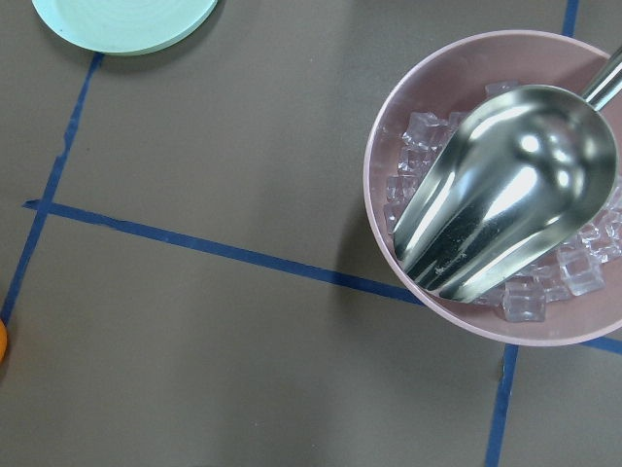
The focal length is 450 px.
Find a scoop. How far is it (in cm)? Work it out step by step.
Location: (526, 170)
Endpoints: (477, 107), (566, 238)
Size in pixels = √((566 − 477)² + (238 − 107)²) = 158 px
Actual size ≈ 9.8 cm
Distance from the camera = focal length × actual size ÷ size in pixels = 450 × 9.8 ÷ 158 = 27.9 cm
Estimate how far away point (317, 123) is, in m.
0.388
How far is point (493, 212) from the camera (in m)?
0.285
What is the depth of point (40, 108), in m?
0.400
